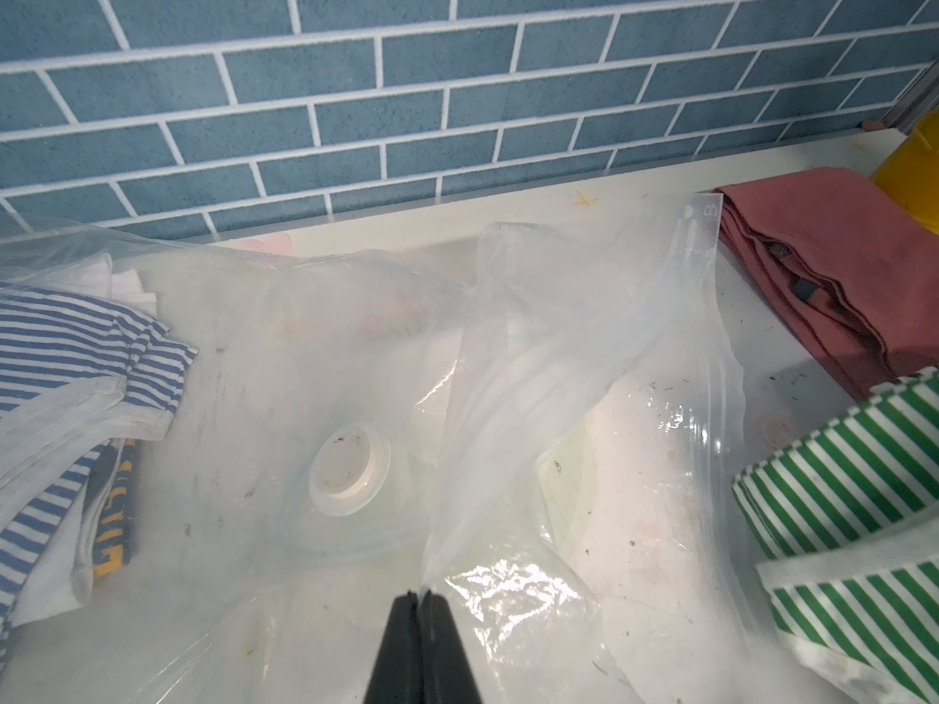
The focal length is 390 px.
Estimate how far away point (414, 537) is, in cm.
25.1
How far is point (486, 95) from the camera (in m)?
0.364
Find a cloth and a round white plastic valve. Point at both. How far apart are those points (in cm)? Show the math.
Cloth: at (878, 294), depth ≈ 32.0 cm
Round white plastic valve: at (350, 467), depth ≈ 27.2 cm
Difference across the image ≈ 43.9 cm
Depth difference = 32.0 − 27.2 = 4.8 cm
Straight-line distance = √(difference across the image² + depth difference²) = √(43.9² + 4.8²) = 44.2 cm
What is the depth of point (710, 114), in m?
0.444
